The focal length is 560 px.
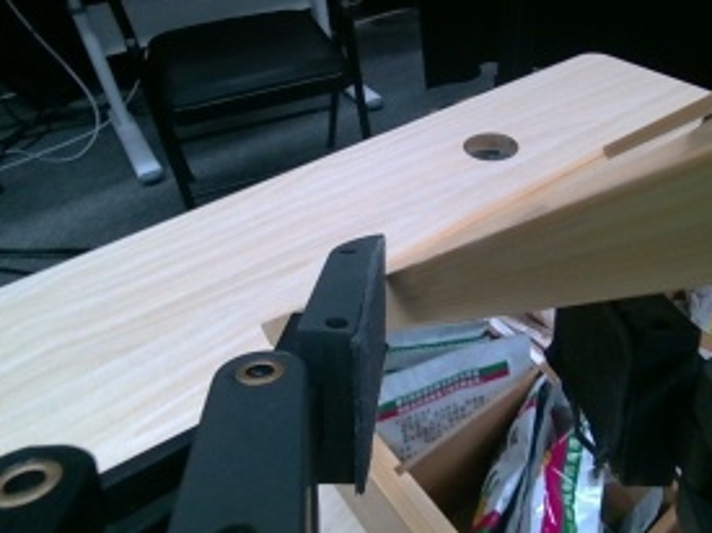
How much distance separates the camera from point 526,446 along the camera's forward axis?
19.7 centimetres

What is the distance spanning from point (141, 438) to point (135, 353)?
0.063 meters

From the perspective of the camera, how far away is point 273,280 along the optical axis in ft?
1.293

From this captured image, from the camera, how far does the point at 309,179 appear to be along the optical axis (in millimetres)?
484

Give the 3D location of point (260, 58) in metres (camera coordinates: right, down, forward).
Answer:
(-0.200, -0.443, 1.219)

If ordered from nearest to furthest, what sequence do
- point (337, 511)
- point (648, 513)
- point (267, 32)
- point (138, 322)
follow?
1. point (648, 513)
2. point (337, 511)
3. point (138, 322)
4. point (267, 32)

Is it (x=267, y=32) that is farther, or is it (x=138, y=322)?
(x=267, y=32)

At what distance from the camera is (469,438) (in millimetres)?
214

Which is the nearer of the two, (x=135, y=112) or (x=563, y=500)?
(x=563, y=500)

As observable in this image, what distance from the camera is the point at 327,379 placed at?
75 millimetres

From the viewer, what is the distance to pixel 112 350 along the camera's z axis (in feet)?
1.190

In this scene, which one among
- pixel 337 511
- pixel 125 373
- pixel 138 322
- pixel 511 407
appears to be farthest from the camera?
pixel 138 322

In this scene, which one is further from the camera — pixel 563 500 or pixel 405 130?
pixel 405 130

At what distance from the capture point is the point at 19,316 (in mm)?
395

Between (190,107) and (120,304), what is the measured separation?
84.5 cm

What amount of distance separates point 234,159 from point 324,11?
0.639 meters

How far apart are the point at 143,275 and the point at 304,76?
861mm

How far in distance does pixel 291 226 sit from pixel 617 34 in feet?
3.833

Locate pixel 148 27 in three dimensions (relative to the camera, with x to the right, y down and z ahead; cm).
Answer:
(-50.2, -58.7, 143.3)

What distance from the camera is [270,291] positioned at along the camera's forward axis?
38.7 cm

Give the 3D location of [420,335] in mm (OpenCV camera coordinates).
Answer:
(28, 29, 234)

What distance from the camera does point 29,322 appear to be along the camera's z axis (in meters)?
0.391

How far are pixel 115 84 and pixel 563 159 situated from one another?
1681 millimetres
